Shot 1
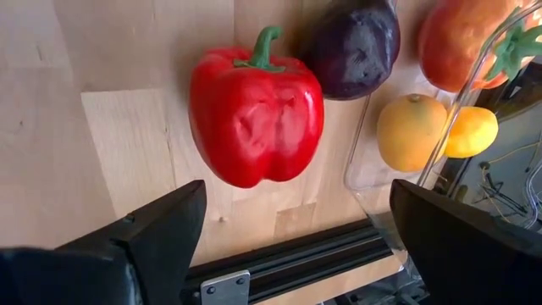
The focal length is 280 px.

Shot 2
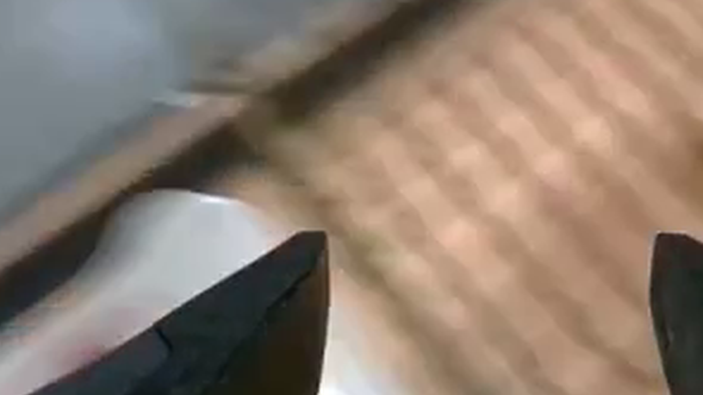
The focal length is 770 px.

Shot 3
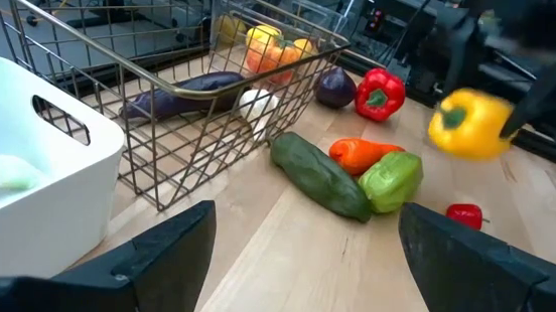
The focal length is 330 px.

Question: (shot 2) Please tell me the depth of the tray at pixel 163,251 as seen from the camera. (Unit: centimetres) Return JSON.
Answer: {"answer_cm": 25}

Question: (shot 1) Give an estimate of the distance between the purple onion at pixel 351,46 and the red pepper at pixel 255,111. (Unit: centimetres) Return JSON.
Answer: {"answer_cm": 8}

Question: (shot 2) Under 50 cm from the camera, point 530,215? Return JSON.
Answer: {"answer": true}

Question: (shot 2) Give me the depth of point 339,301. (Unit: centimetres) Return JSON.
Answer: {"answer_cm": 31}

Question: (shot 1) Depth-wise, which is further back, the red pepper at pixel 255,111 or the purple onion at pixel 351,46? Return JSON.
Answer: {"answer": "purple onion"}

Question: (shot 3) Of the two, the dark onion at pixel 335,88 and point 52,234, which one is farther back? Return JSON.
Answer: {"answer": "dark onion at pixel 335,88"}

